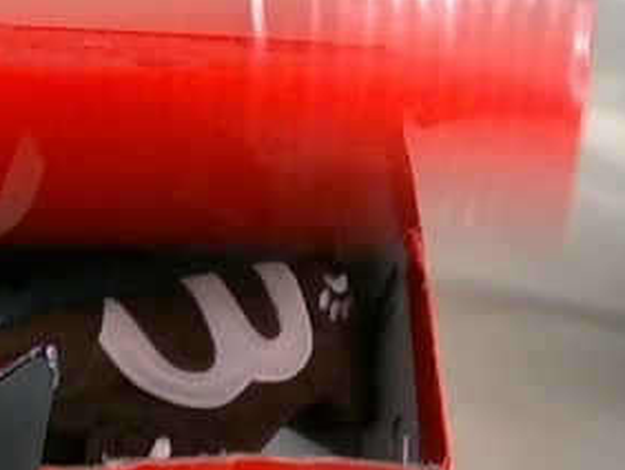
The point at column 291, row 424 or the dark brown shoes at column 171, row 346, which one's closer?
The dark brown shoes at column 171, row 346.

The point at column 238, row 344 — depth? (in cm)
21.1 centimetres or so.

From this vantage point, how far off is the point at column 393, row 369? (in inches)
About 8.6 inches from the camera.

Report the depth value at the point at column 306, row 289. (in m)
Looks like 0.226 metres.

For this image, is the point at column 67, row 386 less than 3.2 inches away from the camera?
no

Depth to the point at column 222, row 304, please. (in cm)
21.4 centimetres or so.

